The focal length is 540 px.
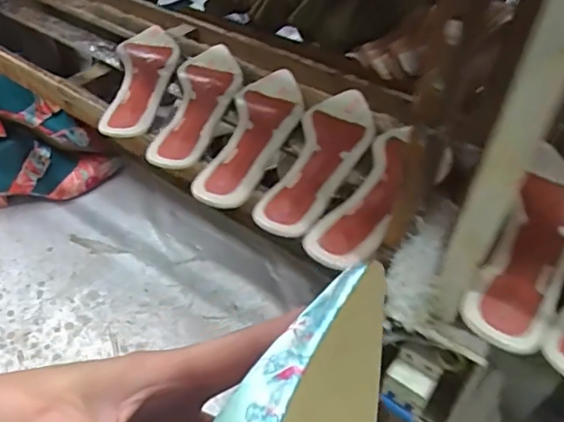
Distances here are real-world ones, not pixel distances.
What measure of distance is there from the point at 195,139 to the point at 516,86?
364mm

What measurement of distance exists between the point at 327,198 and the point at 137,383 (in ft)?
1.224

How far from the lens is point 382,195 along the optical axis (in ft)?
1.798

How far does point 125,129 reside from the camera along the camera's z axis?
0.596 m

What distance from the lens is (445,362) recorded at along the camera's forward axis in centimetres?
46.5

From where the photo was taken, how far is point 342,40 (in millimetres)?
771

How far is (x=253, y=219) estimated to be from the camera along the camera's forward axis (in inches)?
21.03

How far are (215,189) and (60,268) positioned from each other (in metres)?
0.478

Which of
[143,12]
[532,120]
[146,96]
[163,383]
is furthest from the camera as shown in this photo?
[143,12]

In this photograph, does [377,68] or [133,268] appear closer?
[377,68]

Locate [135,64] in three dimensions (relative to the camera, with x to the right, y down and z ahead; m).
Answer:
(-0.190, -0.191, 0.696)

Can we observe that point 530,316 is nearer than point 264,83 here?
Yes

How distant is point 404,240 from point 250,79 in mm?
324

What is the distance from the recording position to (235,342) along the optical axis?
227 millimetres

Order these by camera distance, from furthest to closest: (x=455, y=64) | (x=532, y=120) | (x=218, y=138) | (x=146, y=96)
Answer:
(x=146, y=96)
(x=218, y=138)
(x=455, y=64)
(x=532, y=120)

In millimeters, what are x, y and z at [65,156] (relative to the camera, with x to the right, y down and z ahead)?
(-385, -98, 950)

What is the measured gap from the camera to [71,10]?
0.835 metres

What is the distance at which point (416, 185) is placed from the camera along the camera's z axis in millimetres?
453

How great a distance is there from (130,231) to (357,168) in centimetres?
48.3

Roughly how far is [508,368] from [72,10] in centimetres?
79.2

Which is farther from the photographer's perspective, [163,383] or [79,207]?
[79,207]

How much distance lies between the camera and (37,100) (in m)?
0.888

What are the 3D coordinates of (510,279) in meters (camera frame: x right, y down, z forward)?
(0.180, 0.054, 0.442)
